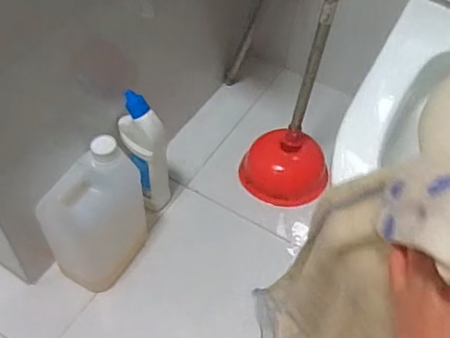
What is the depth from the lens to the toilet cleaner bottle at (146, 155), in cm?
87.5
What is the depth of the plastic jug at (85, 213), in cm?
82.6
